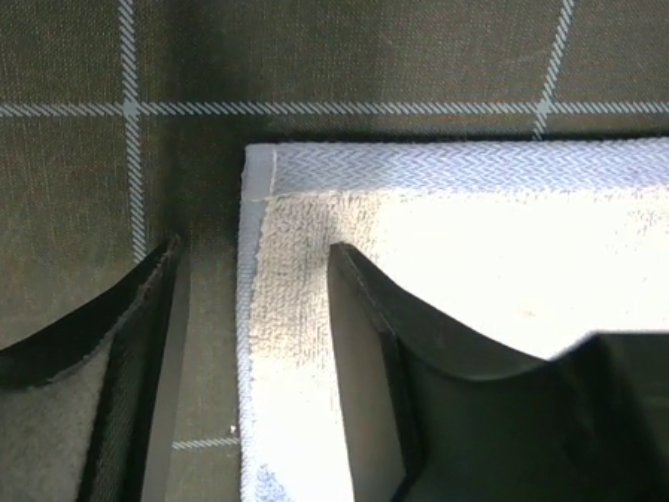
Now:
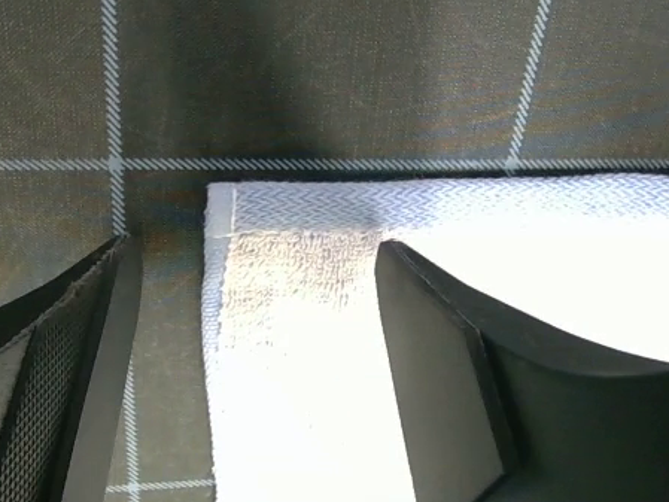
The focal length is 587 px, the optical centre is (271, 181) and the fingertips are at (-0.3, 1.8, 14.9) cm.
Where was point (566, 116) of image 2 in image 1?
[603, 56]
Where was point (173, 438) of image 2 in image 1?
[192, 397]
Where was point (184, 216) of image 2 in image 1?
[203, 165]
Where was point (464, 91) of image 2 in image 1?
[497, 29]
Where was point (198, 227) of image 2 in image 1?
[222, 179]
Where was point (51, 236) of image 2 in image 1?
[63, 186]
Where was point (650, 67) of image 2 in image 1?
out of view
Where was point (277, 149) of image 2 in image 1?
[302, 92]
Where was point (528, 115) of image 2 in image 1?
[563, 55]
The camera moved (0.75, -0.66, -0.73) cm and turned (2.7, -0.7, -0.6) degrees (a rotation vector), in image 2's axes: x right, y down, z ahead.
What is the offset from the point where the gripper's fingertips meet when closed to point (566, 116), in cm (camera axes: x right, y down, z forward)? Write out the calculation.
In image 1: (603, 56)
Lens distortion: small
Without the rotation = (603, 56) rotated by (-2.7, 0.7, 0.6) degrees = (611, 87)
Disparity in x = 611 - 566 = 45 px
Pixels from centre = 611 - 271 = 340 px
Depth = (focal length * move right - pixels from centre * move ahead) / disparity = (587 * 0.75 - 340 * (-0.73)) / 45 = (440.25 - (-248.2)) / 45 = 688.45 / 45 = 15.3 cm
Right of the camera = (x - centre x) * depth / focal length = (566 - 271) * 15.3 / 587 = 7.7 cm
Down from the camera = (y - centre y) * depth / focal length = (116 - 181) * 15.3 / 587 = -1.7 cm
Offset = (right, down, depth) - fingertips = (7.7, -1.7, 15.3) - (-0.3, 1.8, 14.9) = (8.0, -3.5, 0.4) cm
Between the fingers? no
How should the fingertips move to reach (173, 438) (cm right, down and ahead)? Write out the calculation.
In image 1: (192, 397)
Lens distortion: small
Without the rotation = (192, 397) rotated by (-2.7, 0.7, 0.6) degrees = (195, 428)
Disparity in x = 195 - 173 = 22 px
Pixels from centre = 195 - 271 = -76 px
Depth = (focal length * move right - pixels from centre * move ahead) / disparity = (587 * 0.75 - (-76) * (-0.73)) / 22 = (440.25 - 55.48) / 22 = 384.77 / 22 = 17.5 cm
Right of the camera = (x - centre x) * depth / focal length = (173 - 271) * 17.5 / 587 = -2.9 cm
Down from the camera = (y - centre y) * depth / focal length = (438 - 181) * 17.5 / 587 = 7.7 cm
Offset = (right, down, depth) - fingertips = (-2.9, 7.7, 17.5) - (-0.3, 1.8, 14.9) = (-2.6, 5.9, 2.6) cm
Between the fingers? no
